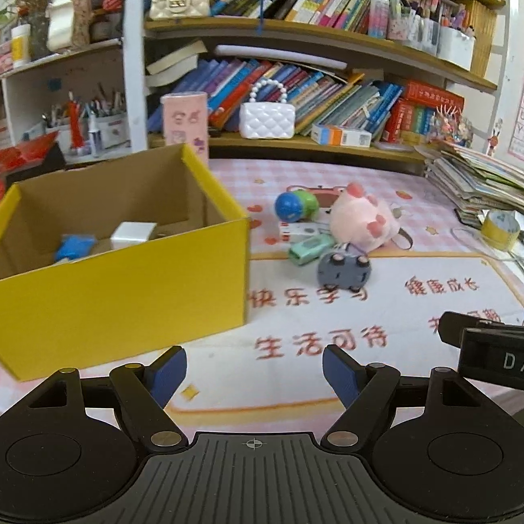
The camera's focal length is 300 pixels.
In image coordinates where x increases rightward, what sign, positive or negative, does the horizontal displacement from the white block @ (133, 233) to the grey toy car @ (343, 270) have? positive
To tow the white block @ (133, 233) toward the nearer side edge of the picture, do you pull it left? yes
